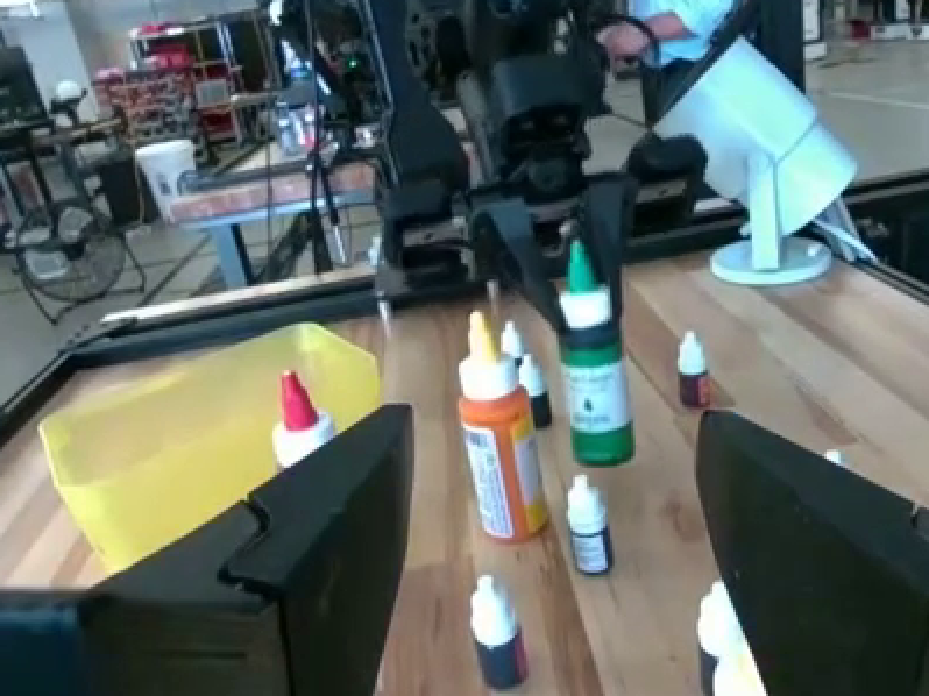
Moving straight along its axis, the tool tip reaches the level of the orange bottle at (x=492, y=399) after 23 centimetres.
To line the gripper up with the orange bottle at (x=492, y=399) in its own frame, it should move 2 centimetres left and 11 centimetres down.
